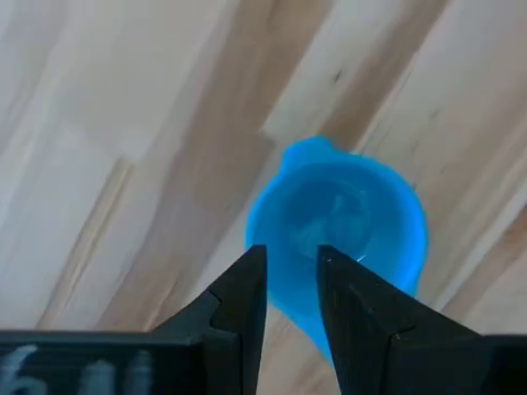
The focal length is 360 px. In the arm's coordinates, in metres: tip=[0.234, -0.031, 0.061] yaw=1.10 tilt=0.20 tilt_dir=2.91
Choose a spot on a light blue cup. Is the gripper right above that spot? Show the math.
Light blue cup: pixel (340, 228)
Spot straight below the gripper: (291, 218)
Gap right in the image ≈ 0.025 m
Gap up in the image ≈ -0.005 m
Image right, in the arm's axes = (cos(yaw), sin(yaw)) = (cos(1.10), sin(1.10)) = (0.454, 0.891)
Image up, in the arm's axes = (-sin(yaw), cos(yaw)) = (-0.891, 0.454)
Move = gap right * image right + gap up * image up = 0.025 * (0.454, 0.891) + (-0.005) * (-0.891, 0.454) = (0.016, 0.020) m
New position = tip + move = (0.234, -0.031) + (0.016, 0.020) = (0.250, -0.011) m
Distance to move = sqrt(0.016^2 + 0.020^2) = 0.026 m
Lined up (within 0.02 m)? 0.026 >= 0.02, so no
